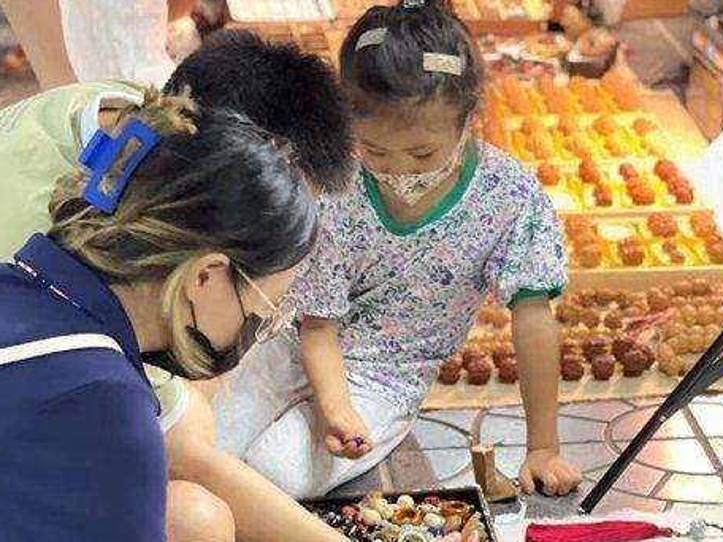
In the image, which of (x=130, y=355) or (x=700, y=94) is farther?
(x=700, y=94)

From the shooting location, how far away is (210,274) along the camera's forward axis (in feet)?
6.04

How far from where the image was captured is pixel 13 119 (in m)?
2.30

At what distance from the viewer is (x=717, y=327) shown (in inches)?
144

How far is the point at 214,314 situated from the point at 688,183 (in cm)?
261

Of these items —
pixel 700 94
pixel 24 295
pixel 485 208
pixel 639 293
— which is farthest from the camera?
pixel 700 94

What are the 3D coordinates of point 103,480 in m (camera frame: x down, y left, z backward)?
(0.20, 0.25, -1.71)

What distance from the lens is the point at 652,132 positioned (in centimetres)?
463

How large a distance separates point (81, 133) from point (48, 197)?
0.38 ft

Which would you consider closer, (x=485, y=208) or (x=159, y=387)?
(x=159, y=387)

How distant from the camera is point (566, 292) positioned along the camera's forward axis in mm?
3869

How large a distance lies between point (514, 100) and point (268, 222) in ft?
10.1

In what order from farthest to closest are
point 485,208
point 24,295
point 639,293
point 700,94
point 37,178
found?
1. point 700,94
2. point 639,293
3. point 485,208
4. point 37,178
5. point 24,295

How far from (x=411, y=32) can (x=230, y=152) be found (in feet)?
3.51

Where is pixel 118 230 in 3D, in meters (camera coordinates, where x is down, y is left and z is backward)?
(-0.04, 0.25, -1.80)

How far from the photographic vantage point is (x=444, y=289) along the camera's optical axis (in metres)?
3.14

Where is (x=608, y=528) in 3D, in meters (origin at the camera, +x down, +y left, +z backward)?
(0.43, -0.41, -2.94)

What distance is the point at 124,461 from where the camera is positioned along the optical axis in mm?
1718

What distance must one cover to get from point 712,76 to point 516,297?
187 cm

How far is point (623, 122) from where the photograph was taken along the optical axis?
186 inches

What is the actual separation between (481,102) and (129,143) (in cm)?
115

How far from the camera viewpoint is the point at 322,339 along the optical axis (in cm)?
309

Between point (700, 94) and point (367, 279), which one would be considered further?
point (700, 94)
